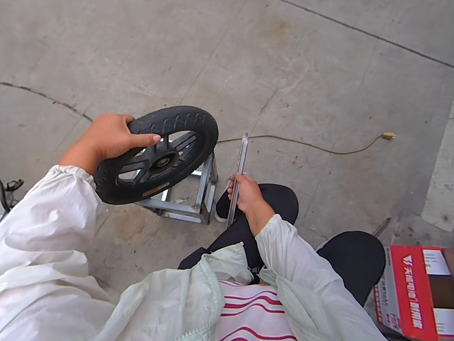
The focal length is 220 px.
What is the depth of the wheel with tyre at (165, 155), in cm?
58.2
